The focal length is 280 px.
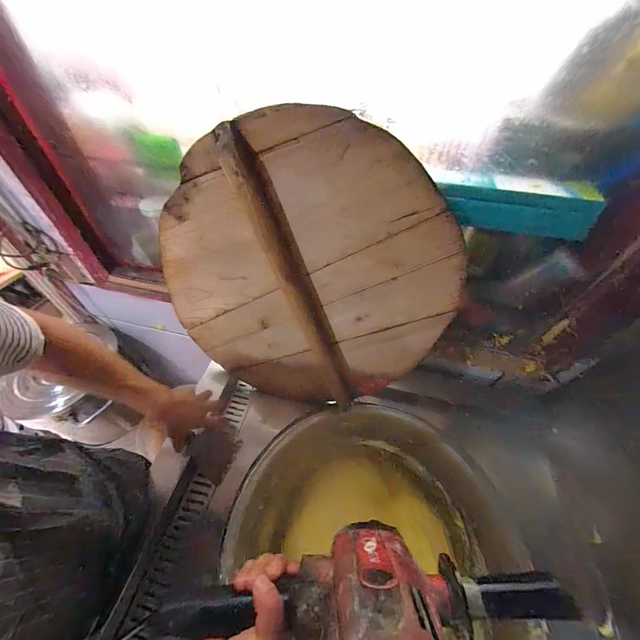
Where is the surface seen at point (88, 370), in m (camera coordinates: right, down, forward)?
(-0.351, 0.076, 0.423)

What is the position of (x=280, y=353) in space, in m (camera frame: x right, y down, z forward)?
(-0.088, 0.075, 0.616)

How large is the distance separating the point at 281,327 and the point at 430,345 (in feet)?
0.980

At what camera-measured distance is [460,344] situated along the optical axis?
0.630 m

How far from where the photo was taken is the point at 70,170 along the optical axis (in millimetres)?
569

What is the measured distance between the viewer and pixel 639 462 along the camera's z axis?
550 millimetres

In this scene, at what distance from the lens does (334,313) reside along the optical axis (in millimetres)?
538

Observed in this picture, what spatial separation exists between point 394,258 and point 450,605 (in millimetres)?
423

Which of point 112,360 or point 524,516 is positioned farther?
point 524,516

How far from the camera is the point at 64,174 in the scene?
0.569m

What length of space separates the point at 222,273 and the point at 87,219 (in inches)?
15.11

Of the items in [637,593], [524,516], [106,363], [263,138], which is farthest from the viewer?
[524,516]

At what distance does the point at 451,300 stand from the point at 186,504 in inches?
24.58

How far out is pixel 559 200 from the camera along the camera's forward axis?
1.374 feet

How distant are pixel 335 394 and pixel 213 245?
16.20 inches

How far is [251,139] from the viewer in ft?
1.301

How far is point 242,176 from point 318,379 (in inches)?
16.89

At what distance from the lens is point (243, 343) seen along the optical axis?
2.034 feet

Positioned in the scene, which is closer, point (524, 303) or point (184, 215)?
point (184, 215)

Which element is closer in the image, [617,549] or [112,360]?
[112,360]

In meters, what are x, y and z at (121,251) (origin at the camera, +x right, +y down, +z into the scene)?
(-0.493, -0.171, 0.692)

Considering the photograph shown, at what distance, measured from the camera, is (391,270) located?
477mm

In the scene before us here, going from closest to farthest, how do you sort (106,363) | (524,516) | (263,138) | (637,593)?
(263,138), (106,363), (637,593), (524,516)
